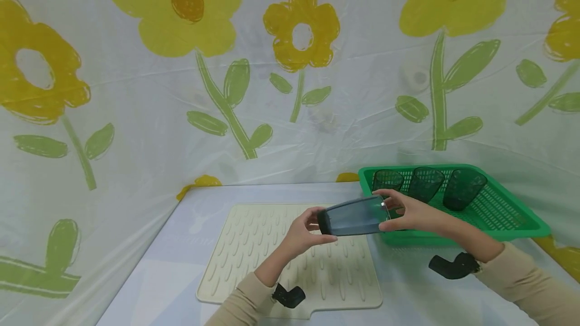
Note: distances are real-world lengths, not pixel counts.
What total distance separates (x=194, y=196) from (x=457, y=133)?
87.6cm

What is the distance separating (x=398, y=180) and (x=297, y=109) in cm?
35.9

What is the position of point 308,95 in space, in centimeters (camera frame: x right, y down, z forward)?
(4.9, -21.0, 60.4)

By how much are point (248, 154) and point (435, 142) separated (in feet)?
1.993

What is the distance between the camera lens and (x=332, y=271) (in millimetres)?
490

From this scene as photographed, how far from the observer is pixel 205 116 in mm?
634

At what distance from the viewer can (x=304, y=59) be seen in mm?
550

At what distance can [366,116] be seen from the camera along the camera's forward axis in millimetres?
636

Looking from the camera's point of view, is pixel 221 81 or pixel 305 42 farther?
pixel 221 81

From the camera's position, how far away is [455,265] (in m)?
0.322

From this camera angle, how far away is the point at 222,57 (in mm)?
550

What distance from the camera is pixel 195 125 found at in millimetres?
645

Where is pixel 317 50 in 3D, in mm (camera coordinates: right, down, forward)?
(66, -312, 533)

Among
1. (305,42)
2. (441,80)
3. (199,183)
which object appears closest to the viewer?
(305,42)

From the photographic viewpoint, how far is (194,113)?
62.5cm

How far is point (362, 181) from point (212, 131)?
0.486m

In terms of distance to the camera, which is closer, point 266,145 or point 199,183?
point 266,145

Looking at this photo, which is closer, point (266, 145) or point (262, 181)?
point (266, 145)

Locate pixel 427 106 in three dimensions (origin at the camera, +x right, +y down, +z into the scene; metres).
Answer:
(0.397, -0.183, 0.621)

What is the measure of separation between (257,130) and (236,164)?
163 millimetres

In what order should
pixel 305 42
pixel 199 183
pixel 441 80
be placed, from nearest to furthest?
pixel 305 42 → pixel 441 80 → pixel 199 183

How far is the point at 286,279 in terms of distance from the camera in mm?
488

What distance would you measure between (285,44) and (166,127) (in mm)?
414
